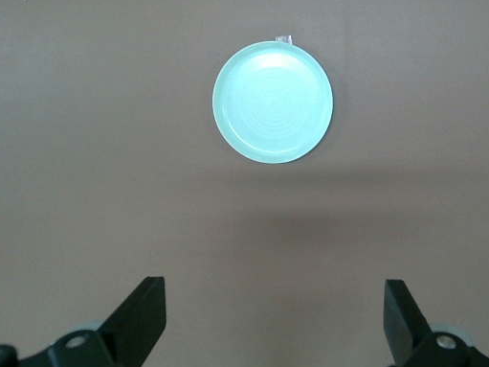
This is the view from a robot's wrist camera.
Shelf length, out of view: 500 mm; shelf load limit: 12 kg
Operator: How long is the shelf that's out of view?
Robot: 500 mm
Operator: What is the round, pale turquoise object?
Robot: It looks like a shallow plate.
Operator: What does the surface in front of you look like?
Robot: It is a plain, smooth, greyish-brown surface with some soft shadows and reflections.
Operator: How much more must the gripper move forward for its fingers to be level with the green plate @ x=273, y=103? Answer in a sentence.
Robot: Measured along the approach axis, the fingertips are short of the green plate @ x=273, y=103 by 428 mm.
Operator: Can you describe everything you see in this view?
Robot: A round, pale turquoise plate sits on a plain greyish-brown surface, with a small whitish piece sticking out from behind its top edge. The two dark fingers of my gripper reach in from the lower corners, spread apart with nothing between them.
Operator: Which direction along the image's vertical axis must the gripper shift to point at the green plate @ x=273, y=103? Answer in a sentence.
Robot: From the wrist cam's viewpoint, getting the tool on the green plate @ x=273, y=103 means going up.
